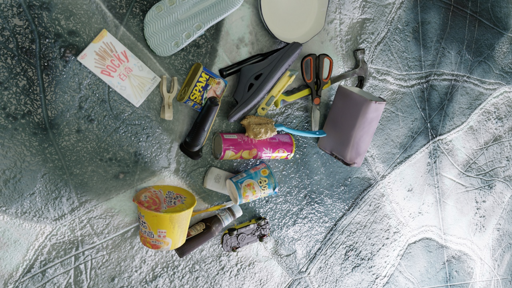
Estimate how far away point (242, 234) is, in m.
1.006
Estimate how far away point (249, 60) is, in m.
0.921
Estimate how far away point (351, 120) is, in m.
0.977
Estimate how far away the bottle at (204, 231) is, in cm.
94.7
